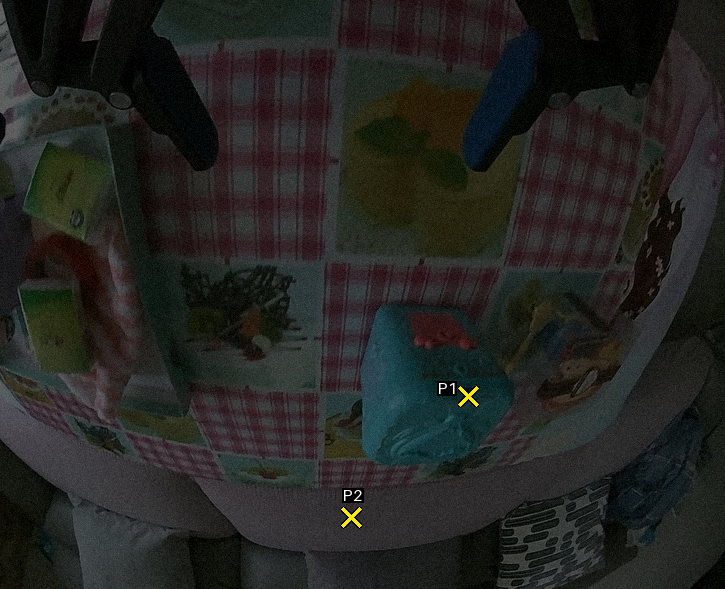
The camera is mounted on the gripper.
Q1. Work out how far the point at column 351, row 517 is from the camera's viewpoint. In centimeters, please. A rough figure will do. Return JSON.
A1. {"answer_cm": 48}

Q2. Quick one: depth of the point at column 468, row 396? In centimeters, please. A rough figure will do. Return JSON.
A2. {"answer_cm": 16}

